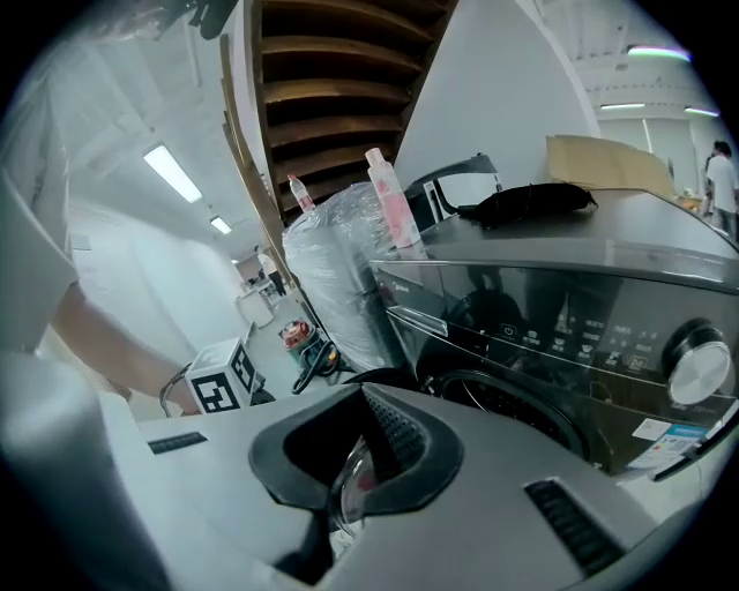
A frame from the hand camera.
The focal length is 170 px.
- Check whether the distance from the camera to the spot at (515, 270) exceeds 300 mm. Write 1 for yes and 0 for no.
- 0
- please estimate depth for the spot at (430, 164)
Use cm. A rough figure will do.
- Approx. 129 cm
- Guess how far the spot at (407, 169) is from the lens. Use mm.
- Approx. 1489 mm
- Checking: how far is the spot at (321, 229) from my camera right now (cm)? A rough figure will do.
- Approx. 63 cm
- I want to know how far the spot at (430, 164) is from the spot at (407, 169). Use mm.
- Approx. 273 mm
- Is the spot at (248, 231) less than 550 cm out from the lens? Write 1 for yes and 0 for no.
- 1
